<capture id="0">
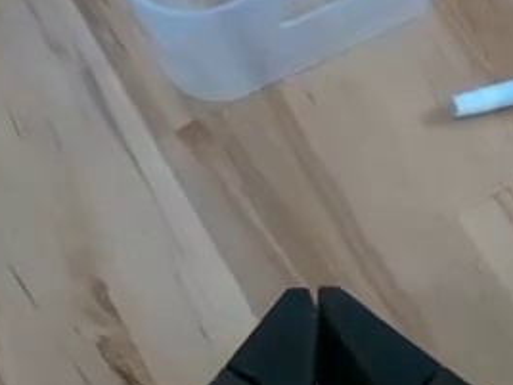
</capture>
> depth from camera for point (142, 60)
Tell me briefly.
Approximately 26.2 cm.
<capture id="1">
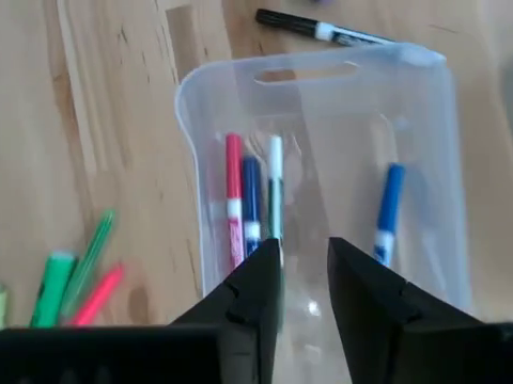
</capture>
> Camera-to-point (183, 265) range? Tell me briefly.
About 26.3 cm from the camera.
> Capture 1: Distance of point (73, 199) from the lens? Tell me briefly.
Depth: 27.9 cm.
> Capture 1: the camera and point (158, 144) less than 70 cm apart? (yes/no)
yes
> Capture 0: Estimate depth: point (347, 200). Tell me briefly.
Roughly 24.5 cm from the viewpoint.
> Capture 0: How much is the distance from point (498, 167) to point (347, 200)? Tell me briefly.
About 6.3 cm apart.
